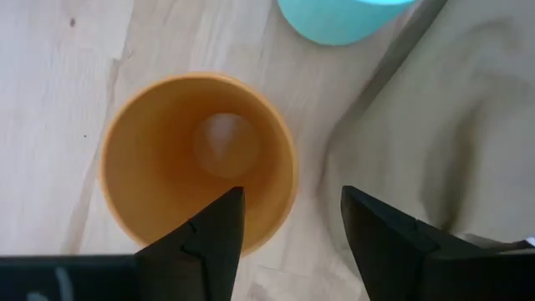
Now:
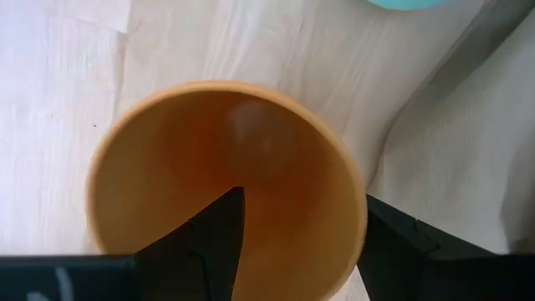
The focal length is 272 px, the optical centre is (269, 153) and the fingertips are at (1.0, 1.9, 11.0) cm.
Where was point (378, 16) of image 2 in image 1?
[316, 50]
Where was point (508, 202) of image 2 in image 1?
[425, 193]
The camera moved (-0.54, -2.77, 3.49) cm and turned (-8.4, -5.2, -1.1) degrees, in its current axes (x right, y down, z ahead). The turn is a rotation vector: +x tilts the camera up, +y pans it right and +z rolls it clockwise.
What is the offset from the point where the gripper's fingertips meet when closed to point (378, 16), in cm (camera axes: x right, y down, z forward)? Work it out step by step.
In image 1: (316, 50)
Lens distortion: small
With the camera's turn undone = (316, 50) rotated by (8.4, 5.2, 1.1) degrees = (349, 0)
Disparity in x = 349 - 378 = -29 px
Pixels from centre = 349 - 269 = 80 px
Depth = (focal length * move right - pixels from centre * move ahead) / disparity = (272 * (-0.54) - 80 * 3.49) / (-29) = (-146.88 - 279.2) / (-29) = -426.08 / (-29) = 14.7 cm
Right of the camera = (x - centre x) * depth / focal length = (378 - 269) * 14.7 / 272 = 5.9 cm
Down from the camera = (y - centre y) * depth / focal length = (16 - 153) * 14.7 / 272 = -7.4 cm
Offset = (right, down, depth) - fingertips = (5.9, -7.4, 14.7) - (1.0, 1.9, 11.0) = (4.9, -9.3, 3.7) cm
Would closing now pinch that exact spot? no
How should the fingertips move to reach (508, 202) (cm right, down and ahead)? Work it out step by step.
In image 1: (425, 193)
Lens distortion: small
With the camera's turn undone = (425, 193) rotated by (8.4, 5.2, 1.1) degrees = (457, 157)
Disparity in x = 457 - 508 = -51 px
Pixels from centre = 457 - 269 = 188 px
Depth = (focal length * move right - pixels from centre * move ahead) / disparity = (272 * (-0.54) - 188 * 3.49) / (-51) = (-146.88 - 656.12) / (-51) = -803 / (-51) = 15.7 cm
Right of the camera: about 14.0 cm
Down from the camera: about 2.9 cm
Offset = (right, down, depth) - fingertips = (14.0, 2.9, 15.7) - (1.0, 1.9, 11.0) = (13.0, 1.0, 4.7) cm
Would closing now pinch that exact spot? no
